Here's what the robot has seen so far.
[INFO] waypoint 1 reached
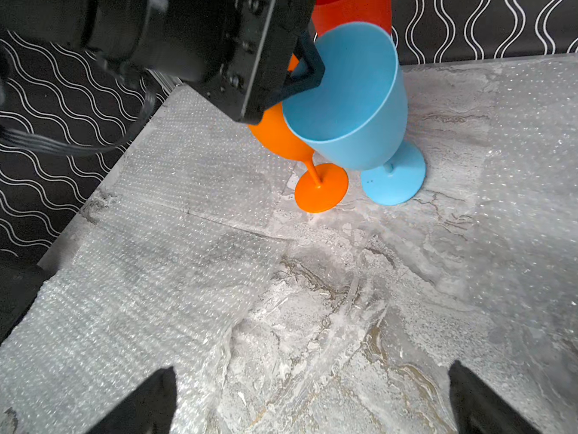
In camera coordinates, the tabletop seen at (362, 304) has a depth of 11 inches.
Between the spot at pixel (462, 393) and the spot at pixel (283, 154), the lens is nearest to the spot at pixel (462, 393).
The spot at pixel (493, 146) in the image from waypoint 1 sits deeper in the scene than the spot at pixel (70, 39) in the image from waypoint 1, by 6 inches.
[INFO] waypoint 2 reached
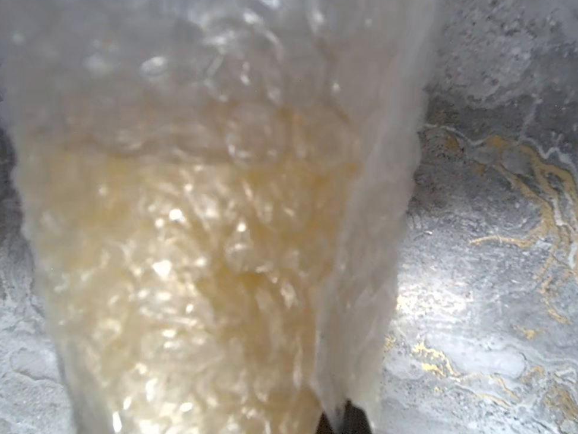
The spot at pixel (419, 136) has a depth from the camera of 5 inches.
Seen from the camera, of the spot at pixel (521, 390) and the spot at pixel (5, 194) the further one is the spot at pixel (5, 194).
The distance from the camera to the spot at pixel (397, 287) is 6 inches.
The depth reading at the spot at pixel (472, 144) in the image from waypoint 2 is 5 inches.
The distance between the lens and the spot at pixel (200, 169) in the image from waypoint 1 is 21 inches.
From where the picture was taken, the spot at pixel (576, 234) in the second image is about 5 inches away.
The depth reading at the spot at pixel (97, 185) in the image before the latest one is 28 inches.
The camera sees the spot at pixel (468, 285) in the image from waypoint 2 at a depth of 6 inches.
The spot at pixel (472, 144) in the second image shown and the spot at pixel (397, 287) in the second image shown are 2 inches apart.
